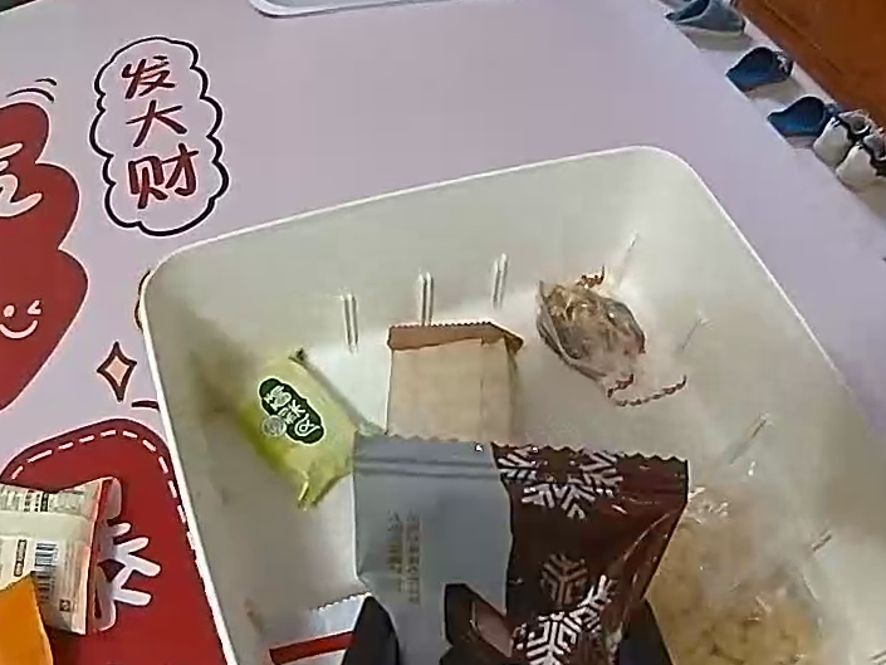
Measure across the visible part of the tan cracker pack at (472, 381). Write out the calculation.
Physical size ≈ 5.8 cm
Edge pixels: (389, 380), (518, 382)
Size in the image = √((518 − 389)² + (382 − 380)²) = 129 px
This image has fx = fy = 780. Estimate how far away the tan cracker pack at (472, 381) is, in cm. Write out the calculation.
Depth = focal length × physical size ÷ size in the image = 780 × 5.8 ÷ 129 = 35.1 cm
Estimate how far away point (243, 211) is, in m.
0.404
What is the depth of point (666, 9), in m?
1.904
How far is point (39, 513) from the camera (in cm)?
28.7
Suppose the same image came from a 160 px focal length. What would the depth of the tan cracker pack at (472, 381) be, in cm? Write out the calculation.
Depth = focal length × physical size ÷ size in the image = 160 × 5.8 ÷ 129 = 7.2 cm
